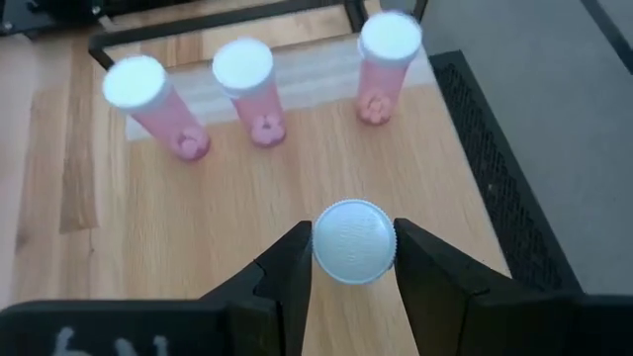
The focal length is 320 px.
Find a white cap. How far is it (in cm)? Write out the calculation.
Position in the image: (352, 230)
Edges: (354, 200), (354, 284)
Span in the image = 284 - 200 = 84 px
Actual span ~ 2.6 cm
Depth = focal length * actual span / span in the image = 320 * 2.6 / 84 = 9.9 cm
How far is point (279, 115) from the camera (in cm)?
16.9
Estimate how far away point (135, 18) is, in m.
0.424
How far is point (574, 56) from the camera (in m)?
1.373
